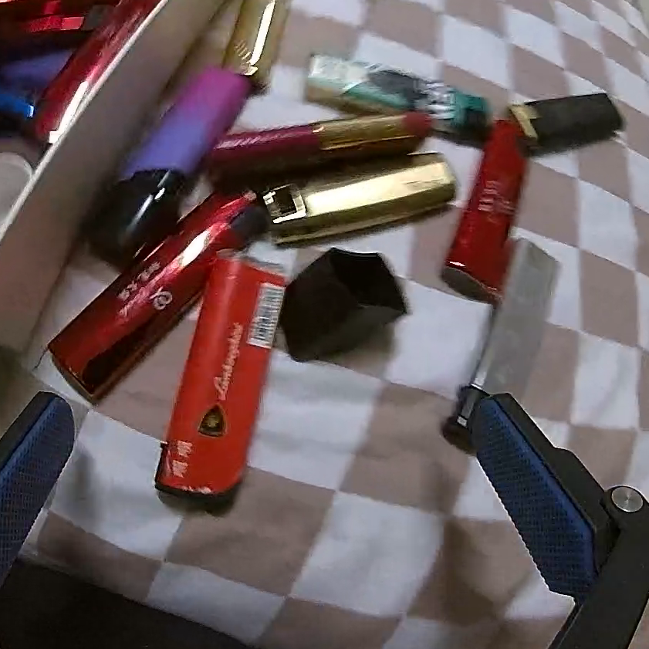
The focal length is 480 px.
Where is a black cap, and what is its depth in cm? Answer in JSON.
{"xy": [341, 302], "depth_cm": 13.0}
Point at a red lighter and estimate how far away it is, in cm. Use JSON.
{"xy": [218, 379], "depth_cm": 12.7}
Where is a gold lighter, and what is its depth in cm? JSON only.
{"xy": [364, 197], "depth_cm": 16.1}
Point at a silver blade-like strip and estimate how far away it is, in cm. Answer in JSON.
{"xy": [518, 325], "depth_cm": 14.8}
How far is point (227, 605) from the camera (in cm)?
11.7
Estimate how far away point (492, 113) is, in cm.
19.4
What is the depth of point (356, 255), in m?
0.138
